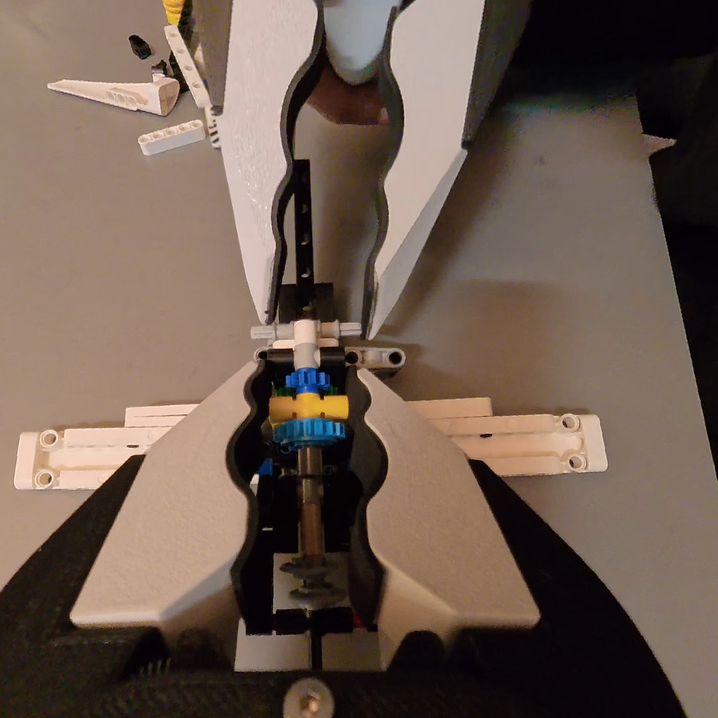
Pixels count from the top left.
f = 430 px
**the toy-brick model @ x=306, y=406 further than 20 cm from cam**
no

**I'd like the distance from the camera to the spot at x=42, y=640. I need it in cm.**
5.2 cm

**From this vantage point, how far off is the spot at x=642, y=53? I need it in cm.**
30.1 cm

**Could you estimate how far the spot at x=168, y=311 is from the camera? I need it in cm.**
21.0 cm

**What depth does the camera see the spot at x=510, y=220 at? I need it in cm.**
25.7 cm

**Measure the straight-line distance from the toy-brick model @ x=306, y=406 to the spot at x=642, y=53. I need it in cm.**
31.6 cm

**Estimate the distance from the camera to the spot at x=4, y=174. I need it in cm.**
24.9 cm

